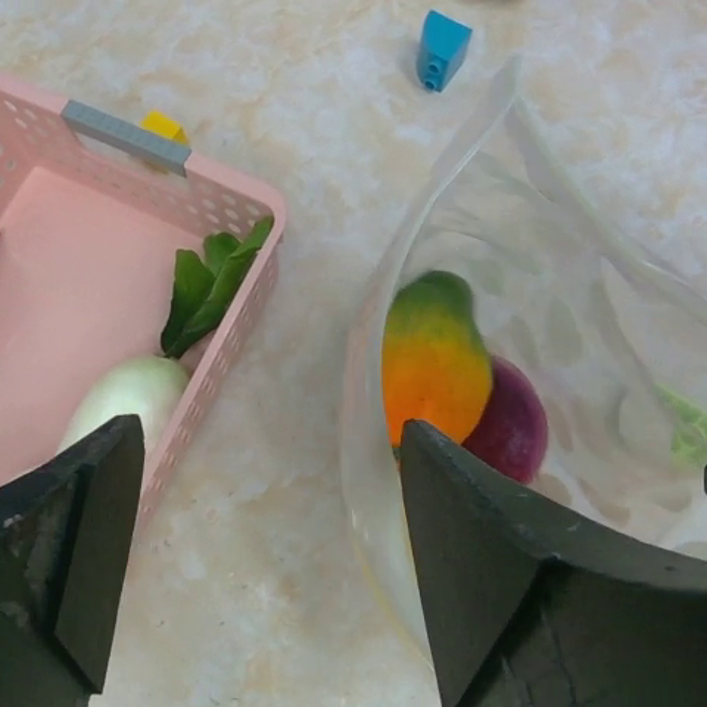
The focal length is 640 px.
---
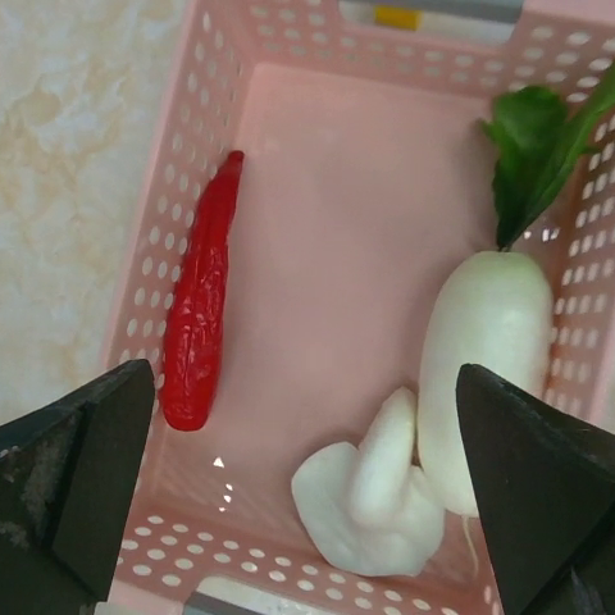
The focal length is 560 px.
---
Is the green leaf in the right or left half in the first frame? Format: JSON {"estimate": "left"}
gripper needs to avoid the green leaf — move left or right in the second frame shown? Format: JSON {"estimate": "left"}
